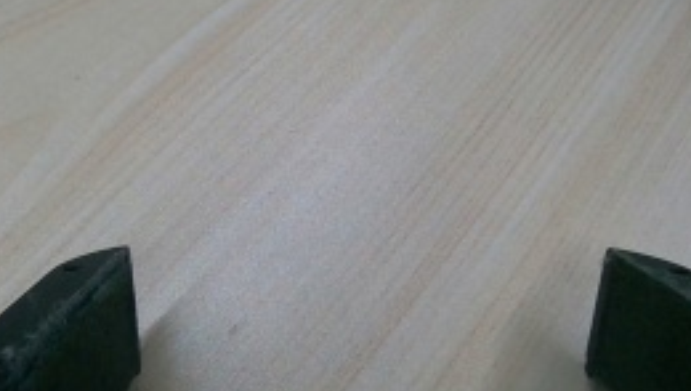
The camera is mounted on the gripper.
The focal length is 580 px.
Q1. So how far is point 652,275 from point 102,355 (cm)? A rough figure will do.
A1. Close to 8cm.

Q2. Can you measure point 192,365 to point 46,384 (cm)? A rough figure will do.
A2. 4cm

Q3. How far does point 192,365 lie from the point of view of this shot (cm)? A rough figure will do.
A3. Roughly 10cm.

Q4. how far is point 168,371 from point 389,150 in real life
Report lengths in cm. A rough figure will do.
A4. Straight line: 6cm.

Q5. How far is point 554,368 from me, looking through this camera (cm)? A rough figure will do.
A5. I'd estimate 10cm.

